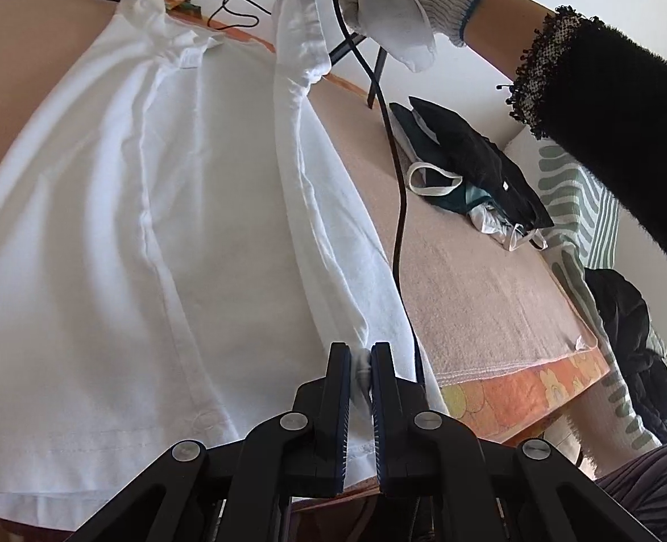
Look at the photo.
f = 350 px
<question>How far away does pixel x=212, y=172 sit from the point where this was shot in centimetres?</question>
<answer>About 19.7 centimetres</answer>
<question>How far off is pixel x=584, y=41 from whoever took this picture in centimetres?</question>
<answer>About 13.1 centimetres</answer>
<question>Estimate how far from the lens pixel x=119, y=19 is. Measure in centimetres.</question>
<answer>About 24.5 centimetres</answer>
